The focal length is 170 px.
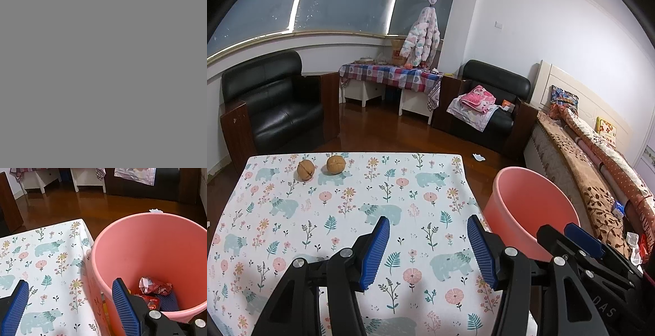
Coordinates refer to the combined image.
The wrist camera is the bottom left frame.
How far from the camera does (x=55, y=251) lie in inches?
12.61

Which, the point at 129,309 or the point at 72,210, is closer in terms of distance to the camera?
the point at 129,309

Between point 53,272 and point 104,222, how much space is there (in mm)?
1032

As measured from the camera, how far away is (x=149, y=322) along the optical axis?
0.248 ft

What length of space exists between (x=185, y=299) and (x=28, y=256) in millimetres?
356

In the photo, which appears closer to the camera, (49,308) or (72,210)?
(49,308)

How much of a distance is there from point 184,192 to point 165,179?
0.20 m

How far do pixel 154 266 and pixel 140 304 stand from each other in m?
0.31

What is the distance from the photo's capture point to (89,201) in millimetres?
1587

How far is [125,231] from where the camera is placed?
318 millimetres

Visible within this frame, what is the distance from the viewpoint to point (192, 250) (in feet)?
0.97

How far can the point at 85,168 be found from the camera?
1.55 m

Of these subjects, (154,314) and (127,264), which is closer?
(154,314)

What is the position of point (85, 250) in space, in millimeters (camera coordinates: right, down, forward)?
(-36, -2, 325)

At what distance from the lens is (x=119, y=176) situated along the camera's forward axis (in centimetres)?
136.2

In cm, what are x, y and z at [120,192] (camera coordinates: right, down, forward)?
(17.9, -56.4, 154.0)

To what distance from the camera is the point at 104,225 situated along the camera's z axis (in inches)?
49.08
